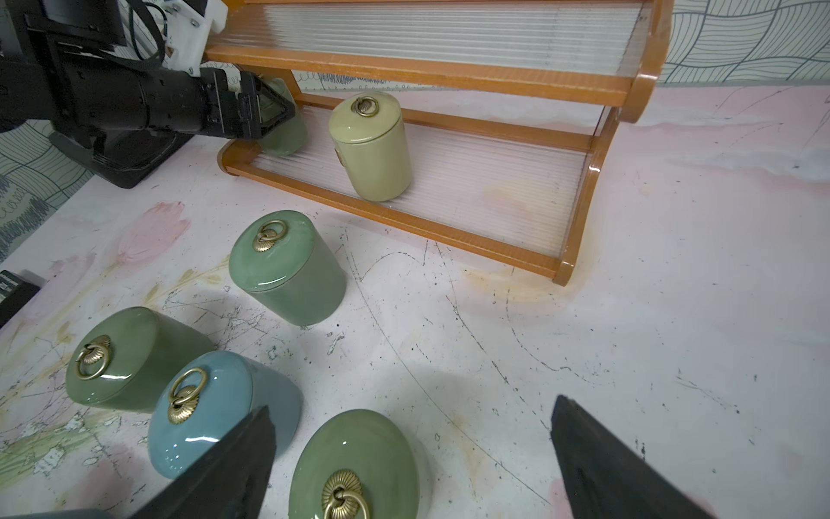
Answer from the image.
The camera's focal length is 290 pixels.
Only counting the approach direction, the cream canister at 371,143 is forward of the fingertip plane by 0.24 m.
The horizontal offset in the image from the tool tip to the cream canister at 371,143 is 0.04 m to the left.
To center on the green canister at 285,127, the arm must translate left.
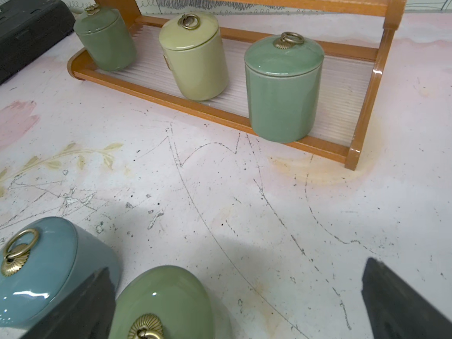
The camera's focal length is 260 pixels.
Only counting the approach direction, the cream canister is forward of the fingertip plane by 0.26 m.
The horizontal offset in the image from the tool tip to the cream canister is 0.06 m to the left.
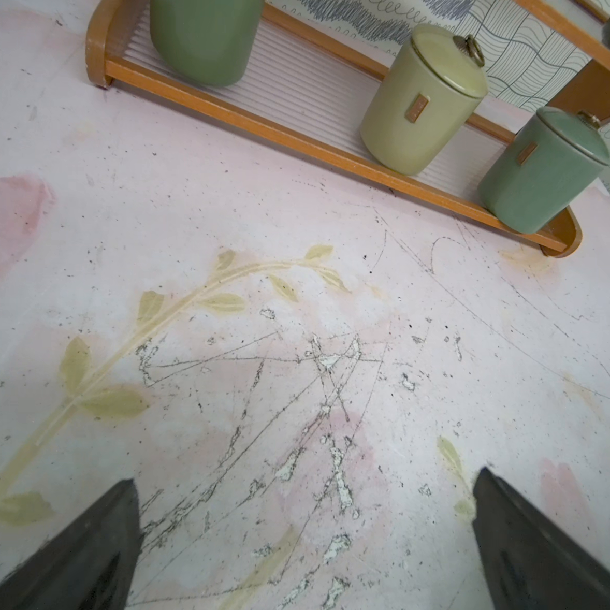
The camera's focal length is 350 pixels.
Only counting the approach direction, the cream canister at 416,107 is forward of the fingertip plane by 0.26 m.
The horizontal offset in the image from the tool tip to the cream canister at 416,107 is 0.09 m to the right.
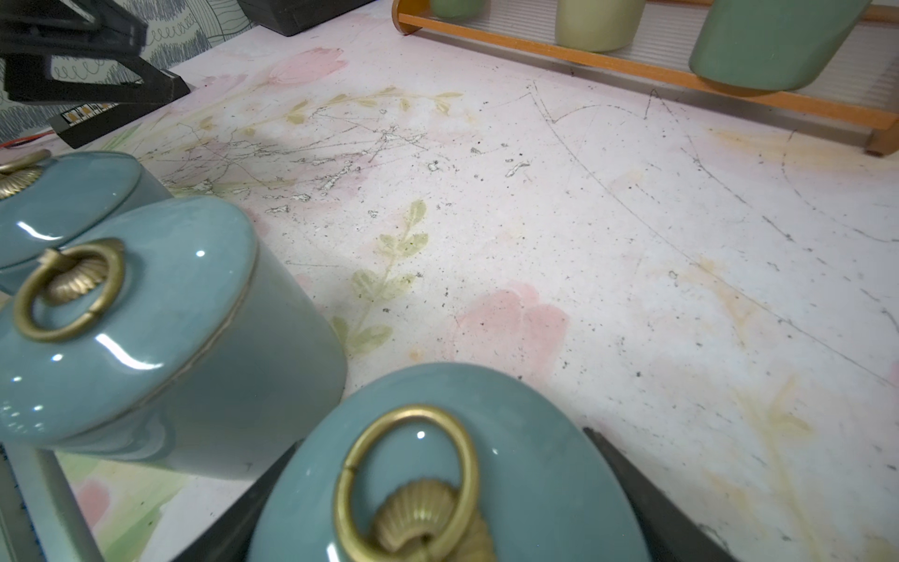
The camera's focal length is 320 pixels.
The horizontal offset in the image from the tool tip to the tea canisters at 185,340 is 0.07 m to the left.
